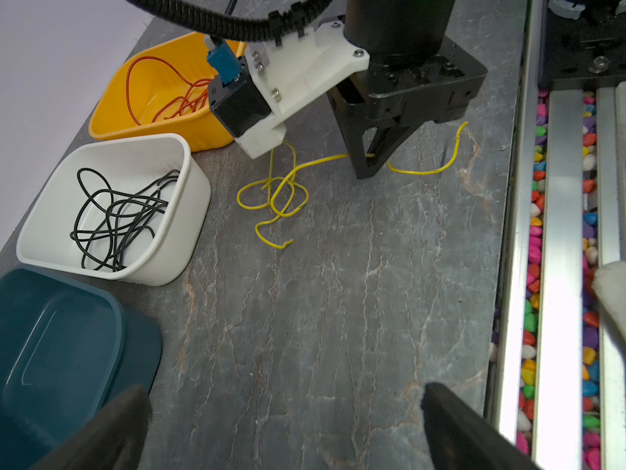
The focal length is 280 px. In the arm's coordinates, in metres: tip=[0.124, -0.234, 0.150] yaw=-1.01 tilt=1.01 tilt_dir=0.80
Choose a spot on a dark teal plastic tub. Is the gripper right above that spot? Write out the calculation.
Dark teal plastic tub: pixel (52, 349)
Where the gripper would land: (344, 406)
Offset right in the image ≈ -0.349 m
Offset up in the image ≈ 0.060 m
Image right, in the arm's axes = (cos(yaw), sin(yaw)) = (cos(-1.01), sin(-1.01)) = (0.532, -0.847)
Image up, in the arm's axes = (-sin(yaw), cos(yaw)) = (0.847, 0.532)
Move = offset right × image right + offset up × image up = -0.349 × (0.532, -0.847) + 0.060 × (0.847, 0.532) = (-0.135, 0.328) m
Target = tip + move = (0.124, -0.234) + (-0.135, 0.328) = (-0.011, 0.094) m
Distance to move = √((-0.135)² + 0.328²) = 0.355 m
Lined up (within 0.02 m)? 0.355 ≥ 0.02, so no
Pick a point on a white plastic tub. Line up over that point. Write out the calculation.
White plastic tub: pixel (132, 160)
Where the gripper would land: (344, 406)
Offset right in the image ≈ -0.244 m
Offset up in the image ≈ 0.275 m
Image right, in the arm's axes = (cos(yaw), sin(yaw)) = (cos(-1.01), sin(-1.01)) = (0.532, -0.847)
Image up, in the arm's axes = (-sin(yaw), cos(yaw)) = (0.847, 0.532)
Move = offset right × image right + offset up × image up = -0.244 × (0.532, -0.847) + 0.275 × (0.847, 0.532) = (0.103, 0.353) m
Target = tip + move = (0.124, -0.234) + (0.103, 0.353) = (0.227, 0.119) m
Distance to move = √(0.103² + 0.353²) = 0.368 m
Already lined up (within 0.02 m)? 0.368 ≥ 0.02, so no
